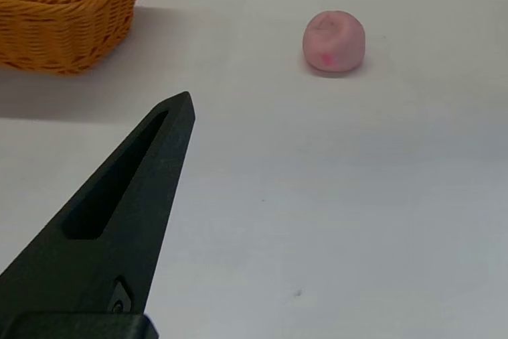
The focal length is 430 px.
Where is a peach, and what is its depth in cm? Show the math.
Pixel: (334, 41)
Endpoints: (302, 43), (365, 43)
Span in the image = 365 − 302 = 63 px
Real span ≈ 6.1 cm
Depth = focal length × real span ÷ span in the image = 430 × 6.1 ÷ 63 = 41.6 cm
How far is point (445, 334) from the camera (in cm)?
23.4
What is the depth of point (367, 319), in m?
0.24
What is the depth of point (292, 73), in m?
0.42
